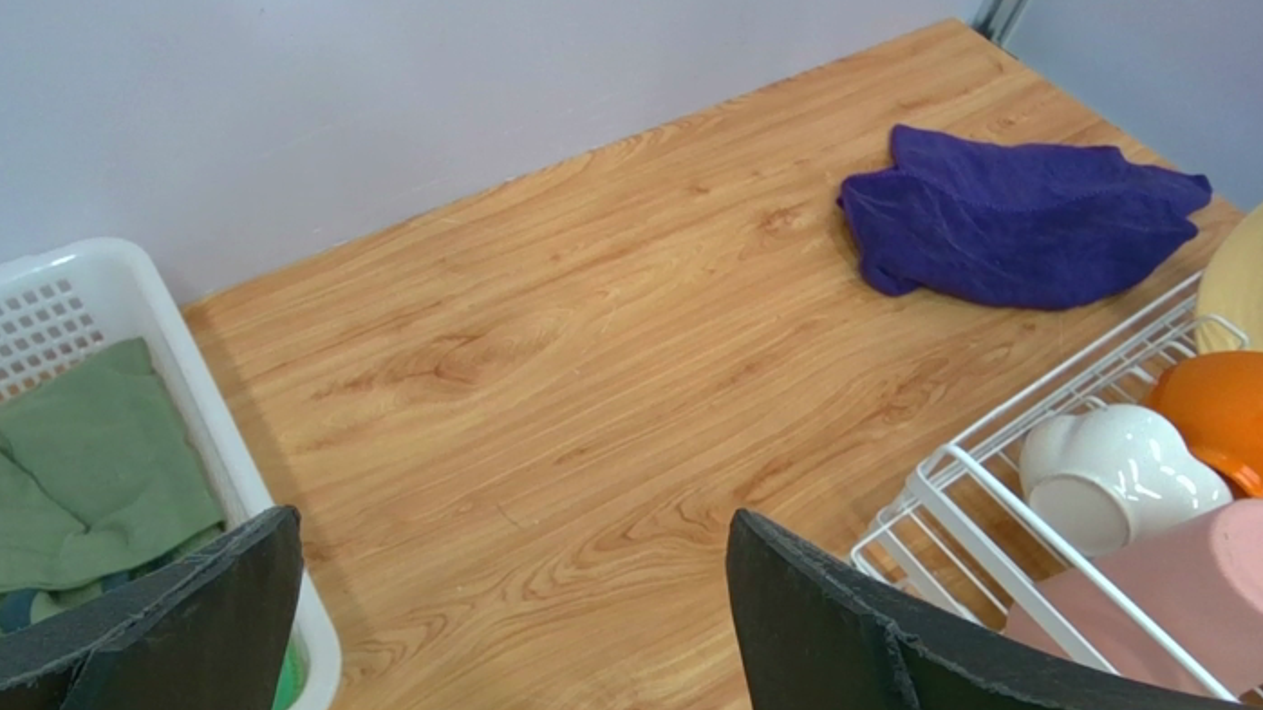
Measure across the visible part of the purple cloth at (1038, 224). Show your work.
Real size ~ 26.1 cm
Opposite edges: (840, 204), (1185, 240)
Size in pixels = sqrt((1185 - 840)**2 + (240 - 204)**2) = 347 px
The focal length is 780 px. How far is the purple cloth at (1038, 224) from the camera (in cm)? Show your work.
Depth = focal length * real size / size in pixels = 780 * 26.1 / 347 = 58.7 cm
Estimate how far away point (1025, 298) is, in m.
0.589
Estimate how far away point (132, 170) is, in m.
0.496
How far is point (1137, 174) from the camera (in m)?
0.662
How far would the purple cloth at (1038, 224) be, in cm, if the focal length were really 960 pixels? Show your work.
Depth = focal length * real size / size in pixels = 960 * 26.1 / 347 = 72.2 cm
